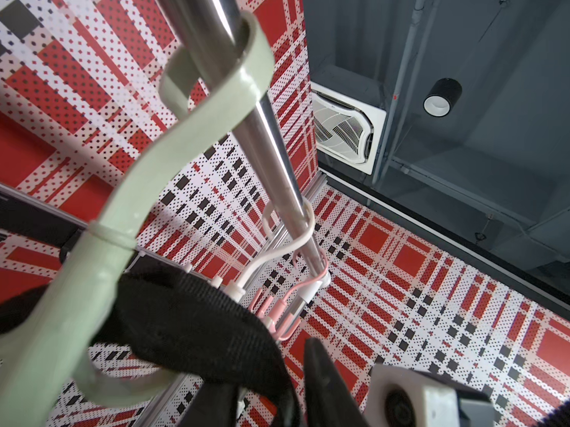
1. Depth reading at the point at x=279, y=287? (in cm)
83.4 centimeters
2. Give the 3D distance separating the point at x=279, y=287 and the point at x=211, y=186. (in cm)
45.2 centimeters
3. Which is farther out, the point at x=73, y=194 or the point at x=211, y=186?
the point at x=211, y=186
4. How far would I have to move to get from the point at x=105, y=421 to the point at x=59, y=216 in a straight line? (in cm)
62.1 centimeters
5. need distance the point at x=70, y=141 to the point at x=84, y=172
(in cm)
4.0 centimeters
